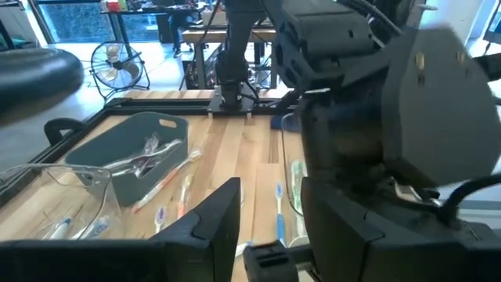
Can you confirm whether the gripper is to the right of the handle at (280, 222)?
No.

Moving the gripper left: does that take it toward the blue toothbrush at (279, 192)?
No.

